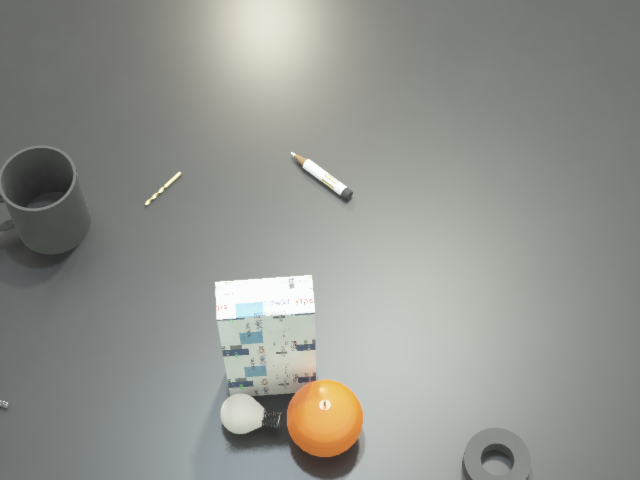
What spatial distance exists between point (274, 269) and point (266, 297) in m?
0.217

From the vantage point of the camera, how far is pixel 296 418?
1121 millimetres

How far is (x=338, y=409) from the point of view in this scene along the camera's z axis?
1116 millimetres

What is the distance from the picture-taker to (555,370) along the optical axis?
120.6cm

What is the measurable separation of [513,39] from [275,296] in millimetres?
536

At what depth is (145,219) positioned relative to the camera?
1294mm

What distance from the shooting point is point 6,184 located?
1.234 metres

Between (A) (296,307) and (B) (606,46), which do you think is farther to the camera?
(B) (606,46)

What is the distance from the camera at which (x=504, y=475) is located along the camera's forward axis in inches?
44.57

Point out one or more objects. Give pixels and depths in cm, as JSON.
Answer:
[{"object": "marker", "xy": [324, 177], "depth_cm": 130.7}, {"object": "bulb", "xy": [247, 414], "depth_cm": 114.5}]

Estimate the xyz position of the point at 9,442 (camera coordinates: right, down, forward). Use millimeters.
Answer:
(-302, 197, 1170)

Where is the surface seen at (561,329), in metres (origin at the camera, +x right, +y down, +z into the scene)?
(0.247, 0.091, 1.228)

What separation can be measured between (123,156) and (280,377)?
339 millimetres

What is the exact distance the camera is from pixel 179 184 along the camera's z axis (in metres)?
1.316

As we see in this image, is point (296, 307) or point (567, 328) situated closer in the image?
point (296, 307)

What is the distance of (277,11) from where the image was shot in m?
1.437

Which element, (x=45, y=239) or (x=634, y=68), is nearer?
(x=45, y=239)

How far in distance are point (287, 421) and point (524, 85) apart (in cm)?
50.3
